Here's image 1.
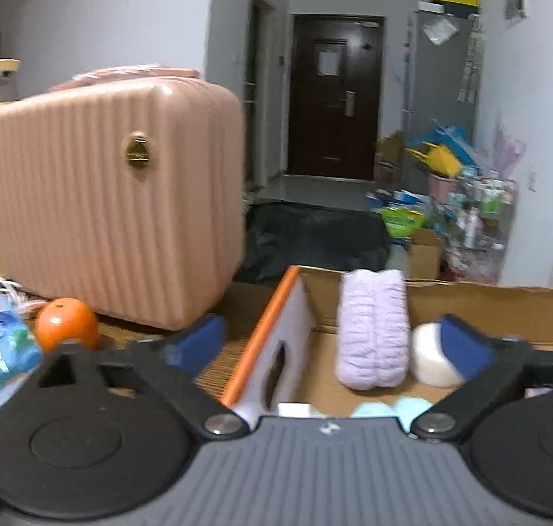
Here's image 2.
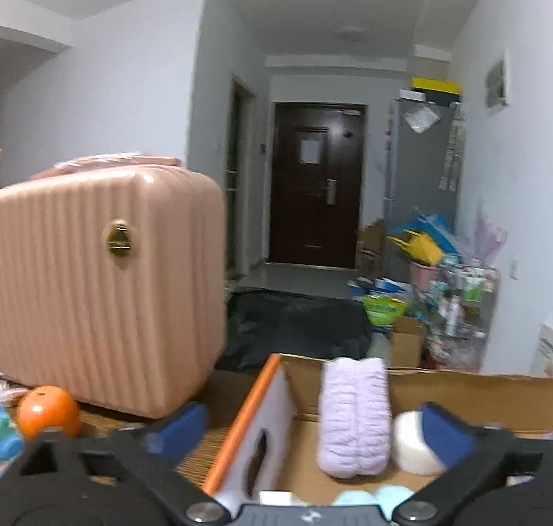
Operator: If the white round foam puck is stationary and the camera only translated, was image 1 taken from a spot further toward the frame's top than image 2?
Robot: no
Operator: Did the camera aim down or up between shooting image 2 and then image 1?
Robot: down
